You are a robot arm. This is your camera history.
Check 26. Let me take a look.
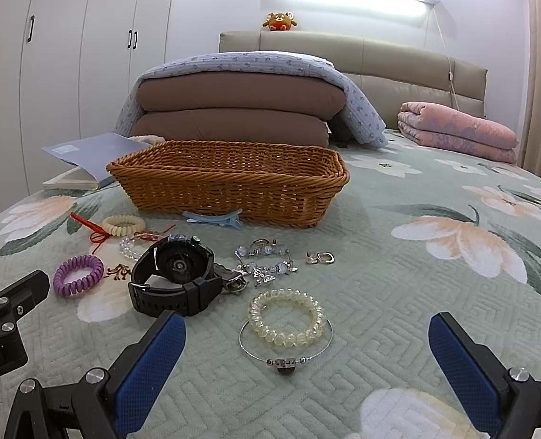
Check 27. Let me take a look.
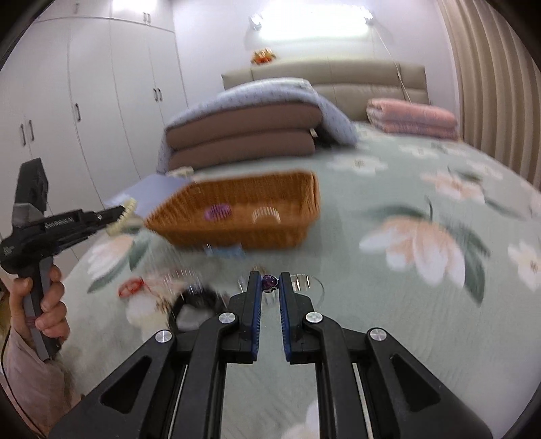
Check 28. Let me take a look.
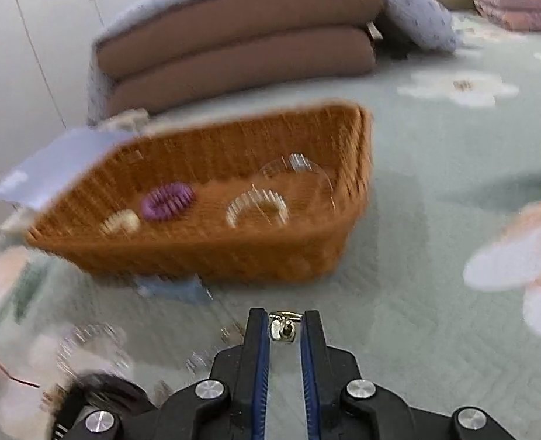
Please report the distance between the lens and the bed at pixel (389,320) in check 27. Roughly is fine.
Looking through the camera, the bed at pixel (389,320) in check 27 is about 17 cm away.
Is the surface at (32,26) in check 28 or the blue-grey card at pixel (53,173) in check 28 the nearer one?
In the comparison between the surface at (32,26) in check 28 and the blue-grey card at pixel (53,173) in check 28, the closer to the camera is the blue-grey card at pixel (53,173) in check 28.
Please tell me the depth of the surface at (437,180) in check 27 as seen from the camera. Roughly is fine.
The range from the camera to the surface at (437,180) in check 27 is 42 cm.
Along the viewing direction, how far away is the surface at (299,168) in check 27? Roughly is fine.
The surface at (299,168) in check 27 appears at a camera distance of 62 cm.
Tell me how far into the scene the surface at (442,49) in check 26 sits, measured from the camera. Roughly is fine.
The distance between the lens and the surface at (442,49) in check 26 is 157 cm.
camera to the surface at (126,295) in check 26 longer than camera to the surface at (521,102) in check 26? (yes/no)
no
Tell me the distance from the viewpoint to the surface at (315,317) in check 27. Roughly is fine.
From where the picture was taken, the surface at (315,317) in check 27 is about 8 cm away.
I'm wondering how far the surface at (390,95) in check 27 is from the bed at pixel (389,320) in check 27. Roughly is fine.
The estimated distance from the surface at (390,95) in check 27 to the bed at pixel (389,320) in check 27 is 190 cm.
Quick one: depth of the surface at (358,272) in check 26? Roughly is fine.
The distance from the camera to the surface at (358,272) in check 26 is 24 cm.
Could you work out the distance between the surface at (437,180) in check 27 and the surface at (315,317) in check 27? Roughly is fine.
The segment joining the surface at (437,180) in check 27 and the surface at (315,317) in check 27 has a length of 59 cm.
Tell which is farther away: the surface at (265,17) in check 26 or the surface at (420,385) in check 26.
Of the surface at (265,17) in check 26 and the surface at (420,385) in check 26, the one with the larger depth is the surface at (265,17) in check 26.
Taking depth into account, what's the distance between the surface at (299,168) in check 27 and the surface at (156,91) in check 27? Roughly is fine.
Measured in 3D, the distance from the surface at (299,168) in check 27 to the surface at (156,91) in check 27 is 169 cm.
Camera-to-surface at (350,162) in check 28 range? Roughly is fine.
The surface at (350,162) in check 28 sits 23 cm from the camera.
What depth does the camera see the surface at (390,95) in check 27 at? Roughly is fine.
The surface at (390,95) in check 27 sits 131 cm from the camera.
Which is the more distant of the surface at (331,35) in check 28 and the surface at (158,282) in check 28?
Checking the surface at (331,35) in check 28 against the surface at (158,282) in check 28, the farther from the camera turns out to be the surface at (331,35) in check 28.
